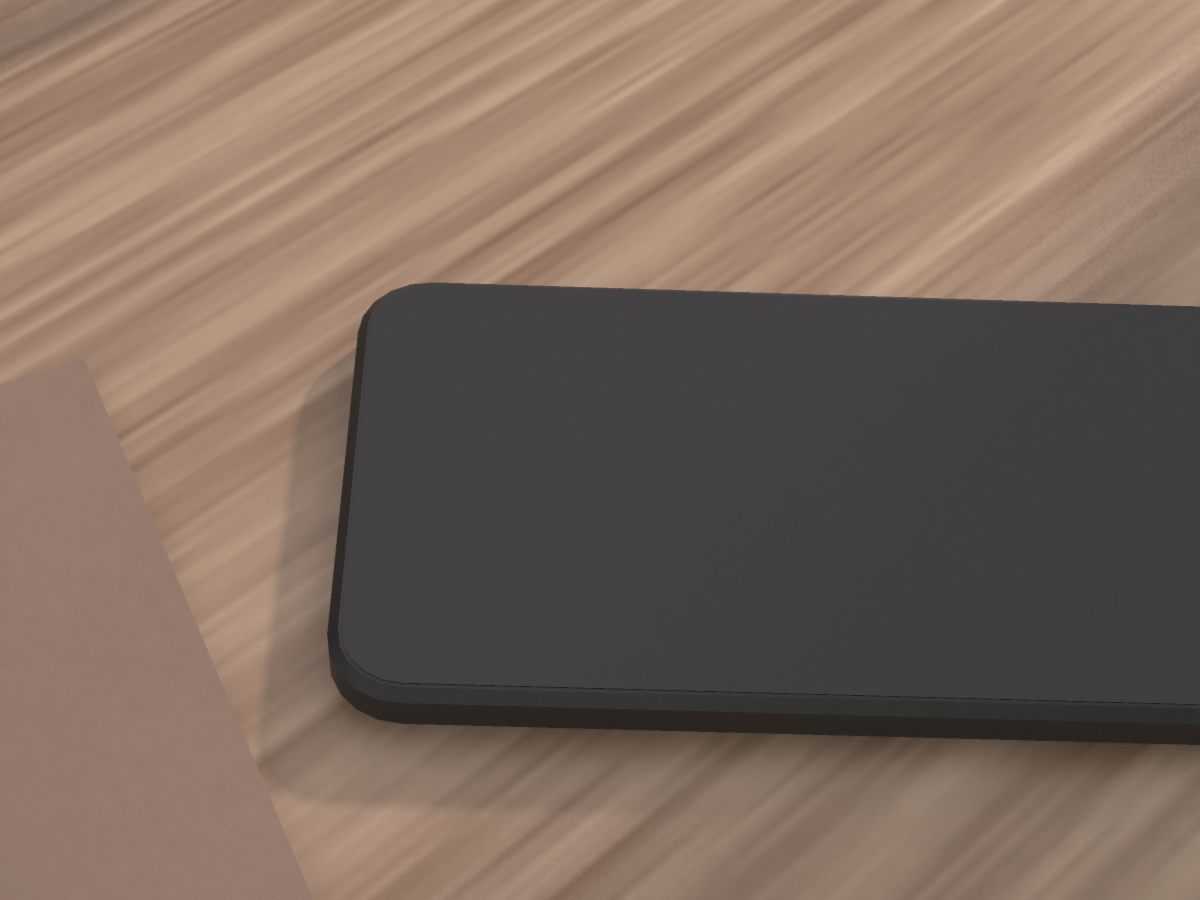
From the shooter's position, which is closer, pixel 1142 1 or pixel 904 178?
pixel 904 178

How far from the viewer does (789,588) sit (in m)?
0.299

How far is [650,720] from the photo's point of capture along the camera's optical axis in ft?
0.952

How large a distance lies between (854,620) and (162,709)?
0.300 ft

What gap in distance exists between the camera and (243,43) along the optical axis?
37.6cm

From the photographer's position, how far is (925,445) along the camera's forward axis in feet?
1.035

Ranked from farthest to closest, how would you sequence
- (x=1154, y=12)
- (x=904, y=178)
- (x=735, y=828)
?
(x=1154, y=12) → (x=904, y=178) → (x=735, y=828)

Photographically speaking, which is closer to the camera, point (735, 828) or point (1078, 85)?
point (735, 828)

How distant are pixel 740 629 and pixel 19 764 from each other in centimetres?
9.4

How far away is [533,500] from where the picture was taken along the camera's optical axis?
0.307 metres

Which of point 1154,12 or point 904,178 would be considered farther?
point 1154,12

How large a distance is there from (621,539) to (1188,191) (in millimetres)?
123

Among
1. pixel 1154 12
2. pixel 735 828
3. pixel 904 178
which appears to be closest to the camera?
pixel 735 828

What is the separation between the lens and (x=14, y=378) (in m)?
0.328

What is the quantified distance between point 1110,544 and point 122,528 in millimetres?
136

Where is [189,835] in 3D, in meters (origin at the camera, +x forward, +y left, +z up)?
(0.278, 0.051, -0.048)

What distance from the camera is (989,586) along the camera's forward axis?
300 millimetres

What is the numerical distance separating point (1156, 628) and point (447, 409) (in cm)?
10.2

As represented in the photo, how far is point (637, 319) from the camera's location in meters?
0.329

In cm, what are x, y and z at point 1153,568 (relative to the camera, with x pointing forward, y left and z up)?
(30.3, -7.5, -1.6)

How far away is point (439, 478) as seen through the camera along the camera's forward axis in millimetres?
309

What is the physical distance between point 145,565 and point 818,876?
0.327ft

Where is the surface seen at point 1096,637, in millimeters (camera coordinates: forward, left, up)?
(296, -66, -25)
